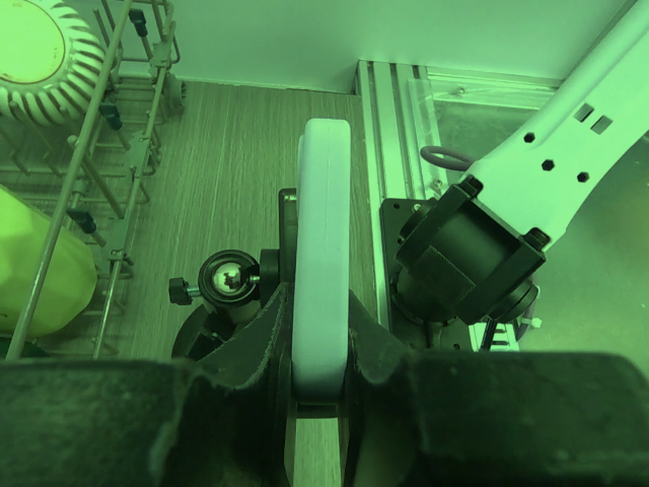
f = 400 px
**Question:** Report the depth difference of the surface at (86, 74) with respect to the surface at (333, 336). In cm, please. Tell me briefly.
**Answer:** 21.3 cm farther.

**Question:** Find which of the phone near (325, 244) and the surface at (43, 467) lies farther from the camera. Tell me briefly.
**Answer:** The phone near (325, 244) is farther.

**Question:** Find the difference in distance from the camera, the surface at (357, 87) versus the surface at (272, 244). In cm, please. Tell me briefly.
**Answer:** Around 12.2 cm, I think.

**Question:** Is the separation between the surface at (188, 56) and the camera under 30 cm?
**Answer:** Nope

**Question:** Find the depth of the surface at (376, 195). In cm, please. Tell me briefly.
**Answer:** 41.2 cm.

